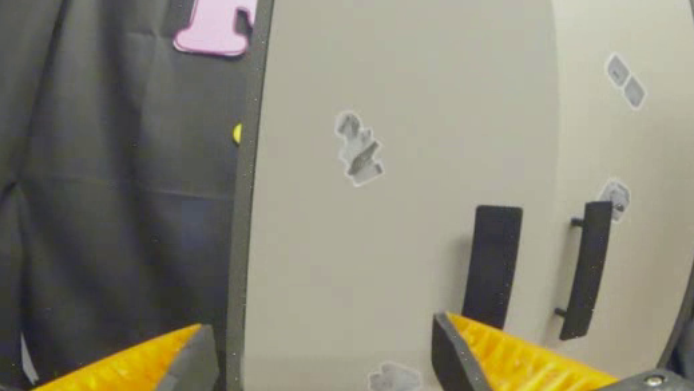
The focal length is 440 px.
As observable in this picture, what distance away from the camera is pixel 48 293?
32.67 inches

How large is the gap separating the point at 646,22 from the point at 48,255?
1.212 meters

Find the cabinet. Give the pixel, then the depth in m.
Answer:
(471,186), 0.331 m

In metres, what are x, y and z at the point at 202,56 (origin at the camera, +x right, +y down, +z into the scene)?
(-0.351, -0.373, 0.942)

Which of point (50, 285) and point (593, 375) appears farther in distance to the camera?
point (50, 285)

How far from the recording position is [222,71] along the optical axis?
3.131 ft

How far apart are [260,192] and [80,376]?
1.002 ft

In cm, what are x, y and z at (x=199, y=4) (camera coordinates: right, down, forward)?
(-37.4, -53.9, 93.7)

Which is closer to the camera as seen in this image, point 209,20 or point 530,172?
point 530,172

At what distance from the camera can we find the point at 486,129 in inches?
12.90

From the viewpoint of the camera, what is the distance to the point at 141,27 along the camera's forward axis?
900mm

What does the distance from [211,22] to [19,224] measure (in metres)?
0.758

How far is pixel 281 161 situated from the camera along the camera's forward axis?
1.270 feet

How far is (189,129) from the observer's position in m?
0.934

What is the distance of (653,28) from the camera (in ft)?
1.209

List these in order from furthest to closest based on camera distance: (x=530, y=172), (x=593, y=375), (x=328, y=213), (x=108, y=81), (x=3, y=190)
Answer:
1. (x=108, y=81)
2. (x=3, y=190)
3. (x=328, y=213)
4. (x=530, y=172)
5. (x=593, y=375)

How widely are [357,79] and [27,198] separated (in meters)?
0.904

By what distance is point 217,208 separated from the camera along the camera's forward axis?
94.9cm
